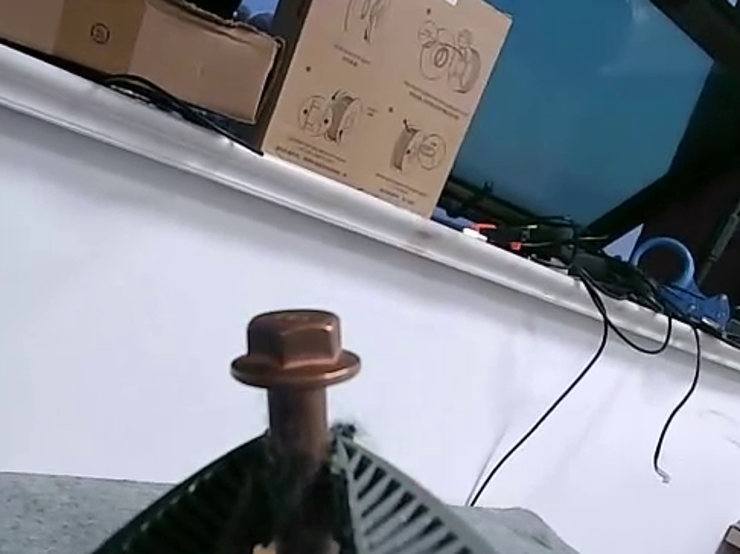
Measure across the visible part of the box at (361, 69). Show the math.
Physical size ≈ 17.4 cm
Edges: (281, 37), (472, 114)
Size in the image = √((472 − 281)² + (114 − 37)²) = 206 px
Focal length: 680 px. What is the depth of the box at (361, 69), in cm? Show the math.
Distance = focal length × physical size ÷ size in the image = 680 × 17.4 ÷ 206 = 57.4 cm
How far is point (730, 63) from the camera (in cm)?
93.1
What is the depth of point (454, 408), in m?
0.690
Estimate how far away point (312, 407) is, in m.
0.124
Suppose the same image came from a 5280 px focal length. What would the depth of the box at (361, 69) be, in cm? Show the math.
Distance = focal length × physical size ÷ size in the image = 5280 × 17.4 ÷ 206 = 446.0 cm
